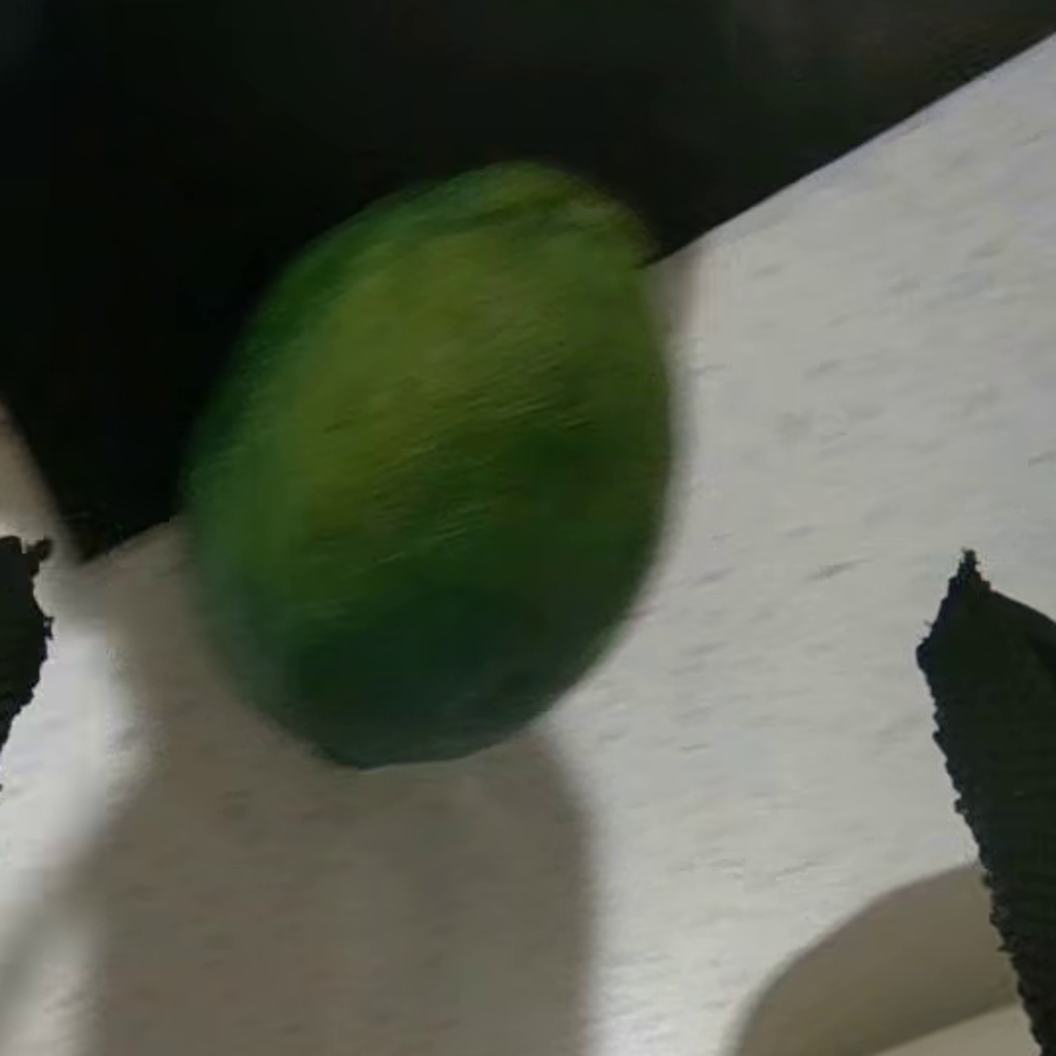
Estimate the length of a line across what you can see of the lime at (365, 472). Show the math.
Actual size ≈ 6.4 cm
Edges: (181, 492), (675, 440)
Apparent size = √((675 − 181)² + (492 − 440)²) = 497 px
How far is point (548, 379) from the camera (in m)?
0.143
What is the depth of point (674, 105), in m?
0.183
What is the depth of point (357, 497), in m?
0.146
